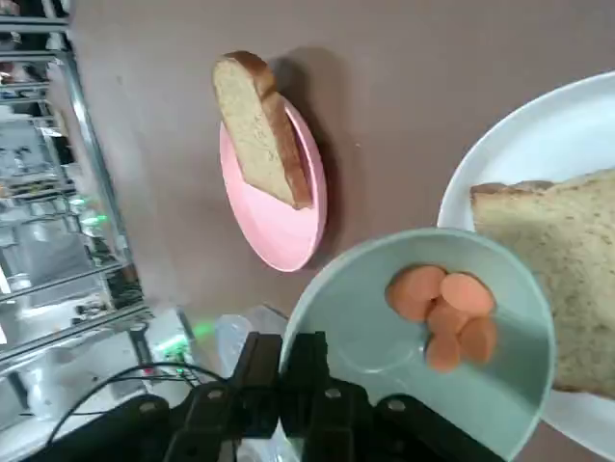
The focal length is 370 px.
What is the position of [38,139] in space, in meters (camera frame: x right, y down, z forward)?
(-3.000, -1.020, 4.147)

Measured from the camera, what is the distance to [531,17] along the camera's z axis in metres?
0.177

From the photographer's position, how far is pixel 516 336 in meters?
0.158

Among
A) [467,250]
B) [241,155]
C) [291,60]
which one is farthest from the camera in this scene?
[241,155]

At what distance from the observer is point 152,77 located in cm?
69.7

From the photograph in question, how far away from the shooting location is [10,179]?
3994 millimetres

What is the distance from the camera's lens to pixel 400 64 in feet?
0.806

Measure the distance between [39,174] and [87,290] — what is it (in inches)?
78.39

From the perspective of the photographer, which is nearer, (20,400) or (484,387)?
(484,387)

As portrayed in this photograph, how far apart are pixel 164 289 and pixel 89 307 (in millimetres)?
4840

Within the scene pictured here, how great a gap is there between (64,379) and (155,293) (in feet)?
1.813

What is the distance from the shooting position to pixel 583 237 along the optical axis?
164 mm

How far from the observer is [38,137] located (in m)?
4.145

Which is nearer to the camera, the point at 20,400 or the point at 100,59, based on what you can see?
the point at 20,400

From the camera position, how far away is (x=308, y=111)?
34.0cm

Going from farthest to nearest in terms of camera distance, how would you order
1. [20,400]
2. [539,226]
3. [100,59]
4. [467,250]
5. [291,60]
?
[100,59] > [20,400] > [291,60] > [539,226] > [467,250]

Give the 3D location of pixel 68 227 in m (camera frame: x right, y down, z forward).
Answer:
(-1.841, -0.029, 2.869)

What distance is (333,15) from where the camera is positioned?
28.3 centimetres

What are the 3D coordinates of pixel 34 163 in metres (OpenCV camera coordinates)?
(-3.026, -0.747, 4.121)

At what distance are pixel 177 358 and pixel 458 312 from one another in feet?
3.468

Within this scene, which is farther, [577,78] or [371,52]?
[371,52]

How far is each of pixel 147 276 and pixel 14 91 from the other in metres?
3.156

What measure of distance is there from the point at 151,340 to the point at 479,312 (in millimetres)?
1066
